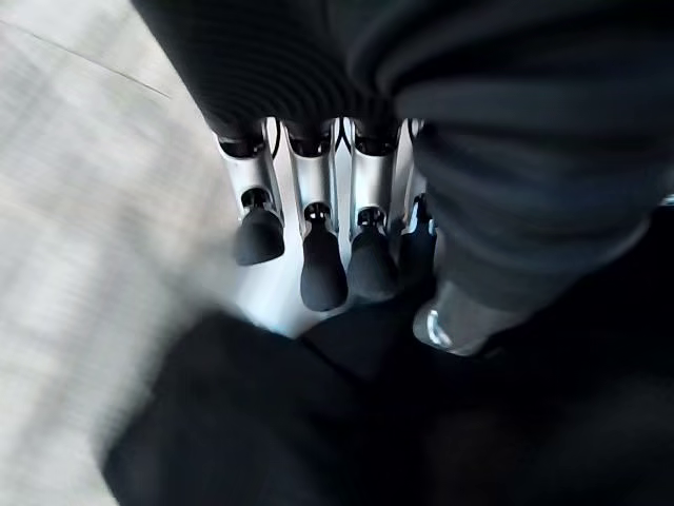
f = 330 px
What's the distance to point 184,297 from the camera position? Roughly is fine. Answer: About 17cm from the camera.
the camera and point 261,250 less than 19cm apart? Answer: Yes.
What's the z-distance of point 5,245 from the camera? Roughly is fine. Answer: It's 15cm away.
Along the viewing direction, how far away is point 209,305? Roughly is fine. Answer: That's 17cm.
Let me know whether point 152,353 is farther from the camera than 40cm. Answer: No.
